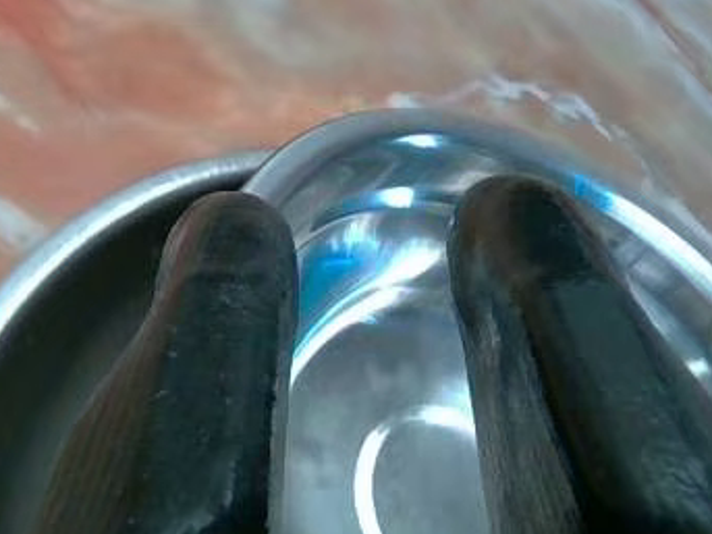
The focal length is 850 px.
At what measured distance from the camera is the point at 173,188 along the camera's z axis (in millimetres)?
167

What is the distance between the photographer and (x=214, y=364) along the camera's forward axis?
0.221 ft

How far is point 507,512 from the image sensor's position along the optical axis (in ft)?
0.270

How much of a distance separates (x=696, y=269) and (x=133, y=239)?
129mm

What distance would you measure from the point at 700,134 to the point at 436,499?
0.930 feet

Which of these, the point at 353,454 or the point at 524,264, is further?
the point at 353,454

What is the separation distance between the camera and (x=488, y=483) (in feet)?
0.306

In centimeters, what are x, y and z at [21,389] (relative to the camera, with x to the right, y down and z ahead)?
(-5.3, 1.9, 13.3)

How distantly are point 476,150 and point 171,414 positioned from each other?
0.120 m

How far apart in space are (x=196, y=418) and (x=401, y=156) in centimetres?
10.6

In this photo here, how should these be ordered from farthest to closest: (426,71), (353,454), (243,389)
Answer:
(426,71) → (353,454) → (243,389)

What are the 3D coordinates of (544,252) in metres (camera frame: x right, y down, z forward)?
(0.018, -0.002, 0.084)

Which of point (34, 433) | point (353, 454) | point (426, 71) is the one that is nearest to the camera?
point (34, 433)

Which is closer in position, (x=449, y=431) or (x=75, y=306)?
(x=75, y=306)

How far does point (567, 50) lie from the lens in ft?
1.223

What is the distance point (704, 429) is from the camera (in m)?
0.064

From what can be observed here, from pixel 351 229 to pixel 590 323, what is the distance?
0.300 ft

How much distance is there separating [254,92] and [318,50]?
1.55 inches

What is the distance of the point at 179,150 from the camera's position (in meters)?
0.218

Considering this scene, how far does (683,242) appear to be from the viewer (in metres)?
0.202

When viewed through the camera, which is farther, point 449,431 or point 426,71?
point 426,71

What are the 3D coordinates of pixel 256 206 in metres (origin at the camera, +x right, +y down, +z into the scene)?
(-0.012, -0.007, 0.099)

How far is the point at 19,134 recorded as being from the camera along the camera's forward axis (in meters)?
0.196
